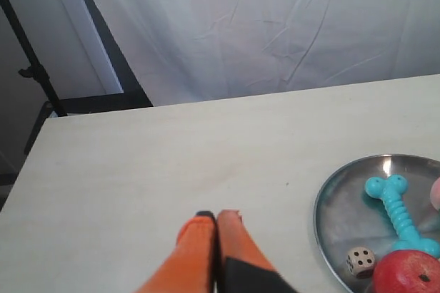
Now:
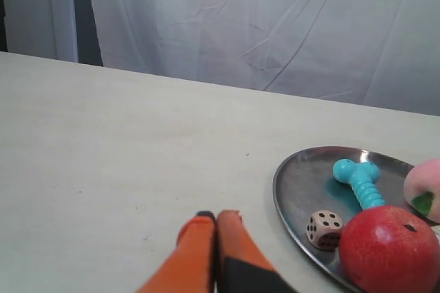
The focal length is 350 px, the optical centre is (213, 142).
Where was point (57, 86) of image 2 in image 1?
[116, 147]
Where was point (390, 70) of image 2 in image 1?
[419, 25]
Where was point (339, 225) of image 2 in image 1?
[371, 262]
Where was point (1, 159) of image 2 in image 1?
[102, 243]
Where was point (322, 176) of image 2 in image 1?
[356, 193]
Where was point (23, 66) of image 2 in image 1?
[83, 131]
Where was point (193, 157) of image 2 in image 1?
[242, 200]
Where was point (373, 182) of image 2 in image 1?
[402, 197]
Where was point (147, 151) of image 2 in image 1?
[204, 204]
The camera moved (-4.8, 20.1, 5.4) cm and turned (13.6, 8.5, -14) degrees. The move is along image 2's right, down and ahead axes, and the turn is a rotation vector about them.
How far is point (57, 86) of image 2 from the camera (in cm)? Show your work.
Match in image 1: (116, 147)
Lens distortion: small
Without the rotation = (116, 147) rotated by (-13.6, -8.5, 14) degrees = (46, 201)
Parallax in y = 201 - 86 = 115 px
Pixels from centre = 201 - 142 = 59 px
Depth = (focal length · move down - pixels from centre · move ahead) / parallax = (350 · 20.1 - 59 · 5.4) / 115 = (7035 - 318.6) / 115 = 6716.4 / 115 = 58.4 cm
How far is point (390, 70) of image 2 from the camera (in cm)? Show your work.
Match in image 1: (419, 25)
Lens distortion: small
Without the rotation = (419, 25) rotated by (-13.6, -8.5, 14) degrees = (359, 158)
Parallax in y = 158 - 70 = 88 px
Pixels from centre = 158 - 142 = 16 px
Depth = (focal length · move down - pixels from centre · move ahead) / parallax = (350 · 20.1 - 16 · 5.4) / 88 = (7035 - 86.4) / 88 = 6948.6 / 88 = 79.0 cm
